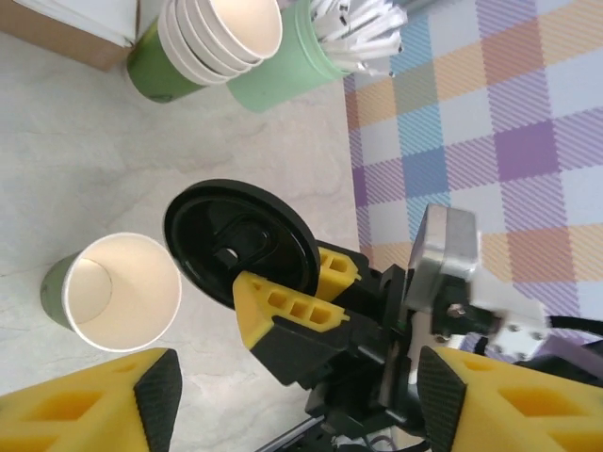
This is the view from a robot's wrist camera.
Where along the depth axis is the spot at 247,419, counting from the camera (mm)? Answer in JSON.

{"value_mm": 480}

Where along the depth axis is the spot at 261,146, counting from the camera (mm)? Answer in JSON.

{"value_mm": 560}

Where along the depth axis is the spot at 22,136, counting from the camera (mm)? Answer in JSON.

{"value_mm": 327}

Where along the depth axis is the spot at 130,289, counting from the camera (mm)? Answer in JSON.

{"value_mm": 355}

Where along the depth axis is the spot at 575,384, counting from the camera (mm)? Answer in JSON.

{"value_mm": 68}

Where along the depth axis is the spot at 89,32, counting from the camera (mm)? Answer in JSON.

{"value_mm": 324}

